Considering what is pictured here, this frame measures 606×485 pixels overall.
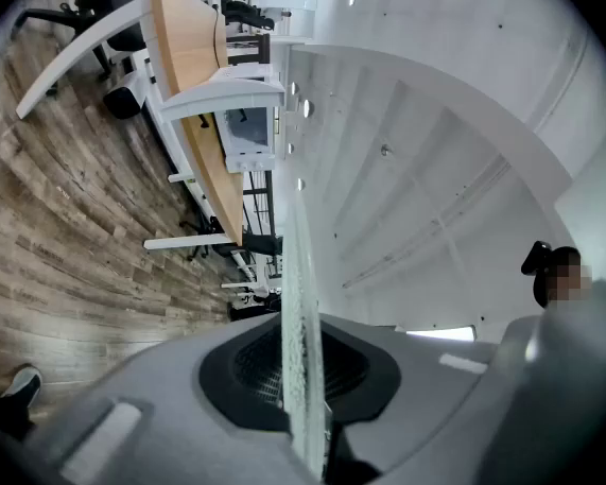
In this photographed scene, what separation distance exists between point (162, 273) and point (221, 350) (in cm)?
163.0

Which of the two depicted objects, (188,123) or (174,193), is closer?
(188,123)

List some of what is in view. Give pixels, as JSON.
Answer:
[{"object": "glass turntable plate", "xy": [298, 284]}]

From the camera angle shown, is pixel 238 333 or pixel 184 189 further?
pixel 184 189

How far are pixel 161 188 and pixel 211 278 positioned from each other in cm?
157.6

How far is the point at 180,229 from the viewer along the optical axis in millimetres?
1470

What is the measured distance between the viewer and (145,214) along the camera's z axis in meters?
0.94

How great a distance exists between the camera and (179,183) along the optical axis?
141.6cm

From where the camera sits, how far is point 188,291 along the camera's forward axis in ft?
5.09

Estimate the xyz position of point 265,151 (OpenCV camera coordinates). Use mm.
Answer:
(-182, -454, 714)

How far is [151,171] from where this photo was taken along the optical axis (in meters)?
0.95

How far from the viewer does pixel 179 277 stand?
141.1cm

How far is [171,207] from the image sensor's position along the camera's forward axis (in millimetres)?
1294

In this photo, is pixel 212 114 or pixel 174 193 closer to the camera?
pixel 212 114

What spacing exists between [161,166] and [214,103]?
1492 mm

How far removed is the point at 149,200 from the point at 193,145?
1.06m

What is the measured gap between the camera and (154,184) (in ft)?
3.33

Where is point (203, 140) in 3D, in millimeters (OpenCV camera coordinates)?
(-353, -363, 449)
